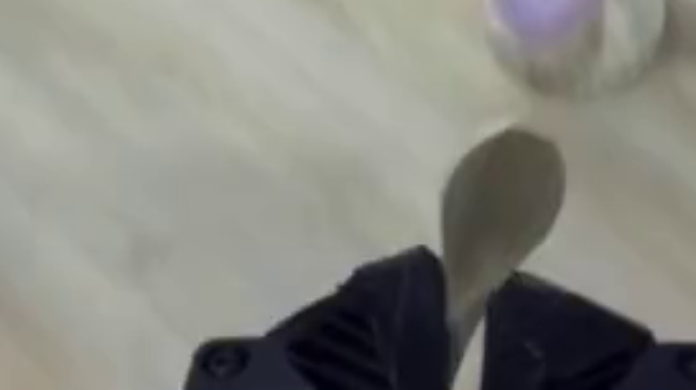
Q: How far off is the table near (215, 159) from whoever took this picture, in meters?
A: The camera is 0.489 meters from the table near (215, 159).
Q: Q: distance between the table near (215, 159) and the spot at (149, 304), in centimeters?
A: The distance is about 8.1 centimeters.
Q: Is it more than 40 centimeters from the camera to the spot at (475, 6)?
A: yes
